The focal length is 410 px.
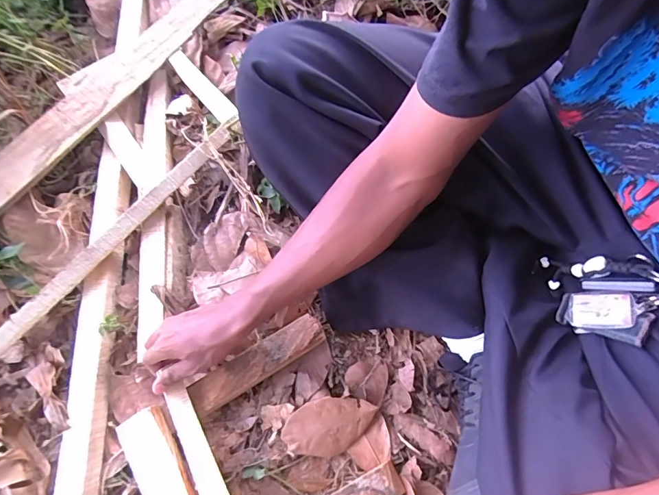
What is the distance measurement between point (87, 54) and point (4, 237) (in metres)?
0.306

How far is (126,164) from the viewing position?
57.8 centimetres

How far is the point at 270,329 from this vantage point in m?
0.541

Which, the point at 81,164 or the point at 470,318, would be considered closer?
the point at 470,318

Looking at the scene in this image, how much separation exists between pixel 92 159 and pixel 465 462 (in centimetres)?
64.7

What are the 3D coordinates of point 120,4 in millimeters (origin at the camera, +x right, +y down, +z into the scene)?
(-353, -410, 686)

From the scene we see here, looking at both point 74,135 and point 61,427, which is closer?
point 61,427

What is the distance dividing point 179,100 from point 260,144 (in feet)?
0.842

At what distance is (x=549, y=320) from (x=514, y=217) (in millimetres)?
112

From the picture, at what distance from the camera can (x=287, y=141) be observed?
0.397 meters

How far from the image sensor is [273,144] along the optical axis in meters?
0.409

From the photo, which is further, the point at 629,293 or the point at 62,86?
the point at 62,86

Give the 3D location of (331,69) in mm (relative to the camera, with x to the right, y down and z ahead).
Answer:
(2, -163, 372)

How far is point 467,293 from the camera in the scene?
1.492ft

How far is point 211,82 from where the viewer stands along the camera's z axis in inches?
23.93

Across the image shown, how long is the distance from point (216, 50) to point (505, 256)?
53.3 cm

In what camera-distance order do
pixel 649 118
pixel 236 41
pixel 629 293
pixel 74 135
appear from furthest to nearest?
pixel 236 41
pixel 74 135
pixel 629 293
pixel 649 118

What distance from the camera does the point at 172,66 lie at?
2.023ft

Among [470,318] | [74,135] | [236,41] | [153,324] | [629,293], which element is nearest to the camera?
[629,293]

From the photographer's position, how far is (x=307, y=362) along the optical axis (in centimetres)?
52.8

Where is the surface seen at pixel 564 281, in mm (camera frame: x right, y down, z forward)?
(257, 37, 444)

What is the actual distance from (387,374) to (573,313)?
0.228m

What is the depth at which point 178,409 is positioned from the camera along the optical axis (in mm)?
480
